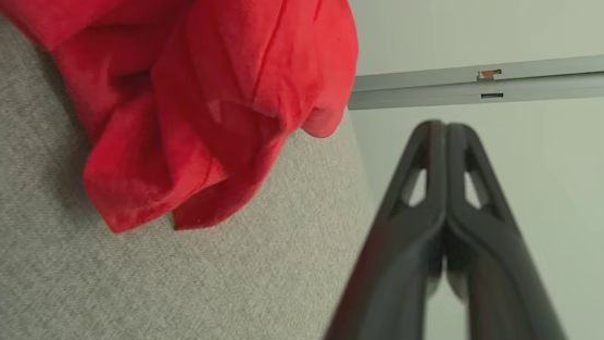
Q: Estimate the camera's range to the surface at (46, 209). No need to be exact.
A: 0.16 m.
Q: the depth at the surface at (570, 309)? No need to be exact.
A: It's 0.94 m away.
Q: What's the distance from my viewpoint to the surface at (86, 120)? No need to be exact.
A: Estimated at 0.17 m.
